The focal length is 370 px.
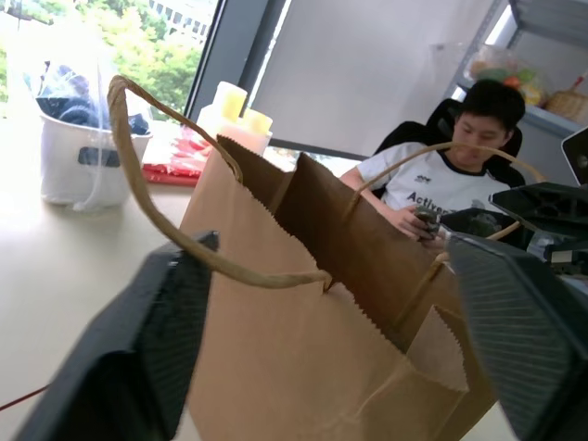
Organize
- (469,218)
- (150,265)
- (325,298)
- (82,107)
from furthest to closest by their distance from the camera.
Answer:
(82,107) > (469,218) > (325,298) > (150,265)

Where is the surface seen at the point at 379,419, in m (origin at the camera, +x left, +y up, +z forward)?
(-0.029, -0.067, 0.122)

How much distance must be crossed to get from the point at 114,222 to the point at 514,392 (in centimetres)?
38.9

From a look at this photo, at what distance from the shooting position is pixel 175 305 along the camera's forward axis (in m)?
0.070

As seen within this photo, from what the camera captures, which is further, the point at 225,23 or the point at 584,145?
the point at 225,23

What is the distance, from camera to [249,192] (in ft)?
0.580

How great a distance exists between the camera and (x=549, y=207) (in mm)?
186

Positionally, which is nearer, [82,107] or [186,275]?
[186,275]

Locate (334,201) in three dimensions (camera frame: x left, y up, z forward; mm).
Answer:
(-31, 15, 280)

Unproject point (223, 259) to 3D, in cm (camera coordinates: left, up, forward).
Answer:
(1.6, -0.9, 8.5)

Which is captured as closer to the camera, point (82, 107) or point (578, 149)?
point (578, 149)

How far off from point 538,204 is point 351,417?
146mm

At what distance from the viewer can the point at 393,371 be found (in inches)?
4.63

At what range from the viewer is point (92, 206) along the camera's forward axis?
373mm

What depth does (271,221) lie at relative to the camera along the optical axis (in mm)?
162

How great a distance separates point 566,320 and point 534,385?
0.53 inches

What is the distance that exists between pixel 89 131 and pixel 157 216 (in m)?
0.305

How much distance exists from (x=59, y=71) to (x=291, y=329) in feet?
1.266

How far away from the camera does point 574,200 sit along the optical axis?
0.186m

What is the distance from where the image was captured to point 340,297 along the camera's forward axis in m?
0.134

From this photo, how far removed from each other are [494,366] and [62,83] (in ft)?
1.426

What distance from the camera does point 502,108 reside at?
978 mm

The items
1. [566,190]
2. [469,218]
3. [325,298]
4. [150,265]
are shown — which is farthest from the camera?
[469,218]
